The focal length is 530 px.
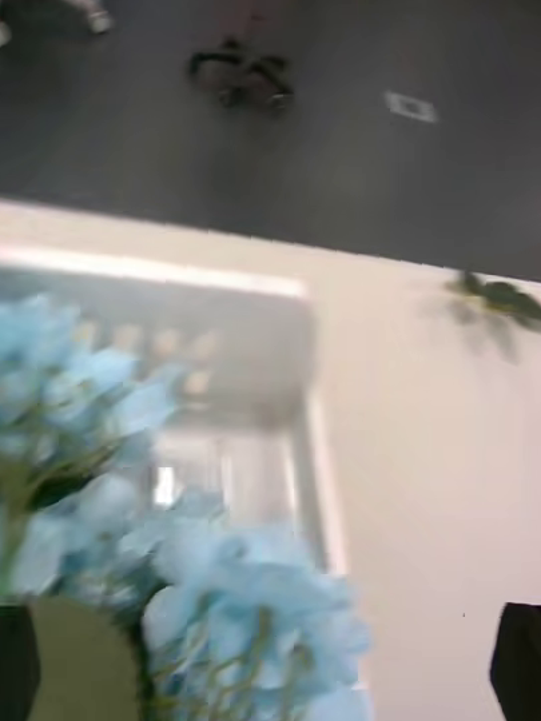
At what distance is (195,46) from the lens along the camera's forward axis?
2.136 m

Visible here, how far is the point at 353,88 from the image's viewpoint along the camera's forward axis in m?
2.312

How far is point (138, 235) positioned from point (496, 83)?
3009 mm

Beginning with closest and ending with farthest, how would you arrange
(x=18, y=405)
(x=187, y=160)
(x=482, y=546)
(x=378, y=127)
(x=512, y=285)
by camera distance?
1. (x=18, y=405)
2. (x=482, y=546)
3. (x=512, y=285)
4. (x=187, y=160)
5. (x=378, y=127)

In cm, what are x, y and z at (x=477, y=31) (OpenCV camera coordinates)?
(125.4, -199.9, 314.4)

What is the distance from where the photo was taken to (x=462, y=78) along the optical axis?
2.712 meters

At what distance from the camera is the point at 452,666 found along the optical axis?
0.338 metres

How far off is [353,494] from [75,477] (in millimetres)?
213

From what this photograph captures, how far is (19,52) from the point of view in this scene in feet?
5.904

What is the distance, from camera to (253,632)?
0.204 meters

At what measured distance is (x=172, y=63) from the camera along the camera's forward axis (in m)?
2.022

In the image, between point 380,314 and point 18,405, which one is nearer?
point 18,405

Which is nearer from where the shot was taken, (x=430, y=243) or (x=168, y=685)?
(x=168, y=685)

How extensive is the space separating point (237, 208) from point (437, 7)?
2513mm

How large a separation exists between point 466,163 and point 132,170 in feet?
4.681

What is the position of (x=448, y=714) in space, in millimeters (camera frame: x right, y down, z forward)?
(110, 220, 321)

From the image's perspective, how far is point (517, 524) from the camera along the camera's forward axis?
411mm

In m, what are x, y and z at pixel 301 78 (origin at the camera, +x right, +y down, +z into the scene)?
(0.132, -1.215, 2.236)

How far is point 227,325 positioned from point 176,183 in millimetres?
1469

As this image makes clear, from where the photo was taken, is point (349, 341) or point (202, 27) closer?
point (349, 341)

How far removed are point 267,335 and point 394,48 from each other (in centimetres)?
289.7

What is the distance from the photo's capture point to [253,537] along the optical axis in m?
0.233

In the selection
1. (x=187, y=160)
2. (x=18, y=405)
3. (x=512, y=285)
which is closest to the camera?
(x=18, y=405)
